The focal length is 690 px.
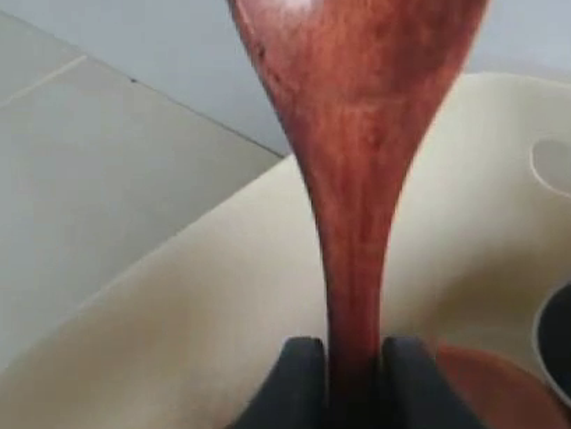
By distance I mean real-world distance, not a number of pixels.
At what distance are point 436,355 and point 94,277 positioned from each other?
0.923ft

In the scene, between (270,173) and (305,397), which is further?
(270,173)

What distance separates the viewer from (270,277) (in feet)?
0.909

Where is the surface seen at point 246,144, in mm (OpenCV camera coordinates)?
(-31, -56, 559)

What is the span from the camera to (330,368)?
9.9 cm

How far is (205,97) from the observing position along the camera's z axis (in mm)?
578

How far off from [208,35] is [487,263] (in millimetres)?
278

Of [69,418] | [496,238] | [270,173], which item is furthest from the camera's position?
[496,238]

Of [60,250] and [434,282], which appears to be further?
[60,250]

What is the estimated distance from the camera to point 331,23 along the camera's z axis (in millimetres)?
85

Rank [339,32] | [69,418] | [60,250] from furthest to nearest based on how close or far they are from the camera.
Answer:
[60,250] → [69,418] → [339,32]

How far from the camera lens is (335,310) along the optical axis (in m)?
0.096

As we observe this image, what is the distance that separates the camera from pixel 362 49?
0.086 meters

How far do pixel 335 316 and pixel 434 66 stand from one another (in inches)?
1.44

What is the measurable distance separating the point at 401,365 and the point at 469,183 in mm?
213

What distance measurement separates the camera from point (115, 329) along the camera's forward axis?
0.795ft

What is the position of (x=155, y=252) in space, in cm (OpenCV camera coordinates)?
(-4.5, 1.3, 24.6)

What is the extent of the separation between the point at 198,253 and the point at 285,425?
0.170 meters

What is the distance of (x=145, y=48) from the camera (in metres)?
0.611

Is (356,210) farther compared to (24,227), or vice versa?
(24,227)

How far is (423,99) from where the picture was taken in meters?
0.089

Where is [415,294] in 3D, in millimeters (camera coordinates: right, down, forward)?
(62, 38, 326)

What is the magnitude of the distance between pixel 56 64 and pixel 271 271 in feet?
1.893
